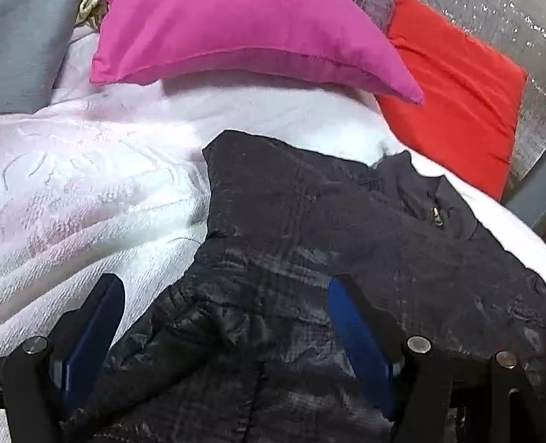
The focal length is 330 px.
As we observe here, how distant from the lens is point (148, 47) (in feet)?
0.711

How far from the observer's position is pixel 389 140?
466 millimetres

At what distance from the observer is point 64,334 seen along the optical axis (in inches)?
2.75

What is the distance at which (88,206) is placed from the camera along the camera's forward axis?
0.214 metres

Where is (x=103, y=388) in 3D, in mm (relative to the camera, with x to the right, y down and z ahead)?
(-73, 79, 125)

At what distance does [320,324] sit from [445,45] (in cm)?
70.6

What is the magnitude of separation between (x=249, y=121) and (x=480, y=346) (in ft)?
1.097

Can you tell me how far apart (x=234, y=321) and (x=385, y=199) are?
0.767ft

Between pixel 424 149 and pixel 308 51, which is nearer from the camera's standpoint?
pixel 308 51

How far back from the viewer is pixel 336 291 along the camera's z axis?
107 mm

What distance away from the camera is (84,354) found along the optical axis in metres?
0.070

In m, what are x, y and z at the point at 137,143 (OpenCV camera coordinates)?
(-0.131, -0.075, 0.301)

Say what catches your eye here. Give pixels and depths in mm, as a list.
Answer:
- red cushion [457,91]: 605 mm
- magenta pillow [224,10]: 231 mm
- black quilted jacket [288,325]: 202 mm

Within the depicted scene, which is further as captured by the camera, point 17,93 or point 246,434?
point 17,93

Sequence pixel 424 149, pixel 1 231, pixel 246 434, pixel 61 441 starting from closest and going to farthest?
pixel 61 441 → pixel 246 434 → pixel 1 231 → pixel 424 149

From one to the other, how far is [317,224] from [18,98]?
1.037ft

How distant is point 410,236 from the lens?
323 millimetres

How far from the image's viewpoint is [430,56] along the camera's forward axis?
1.997ft
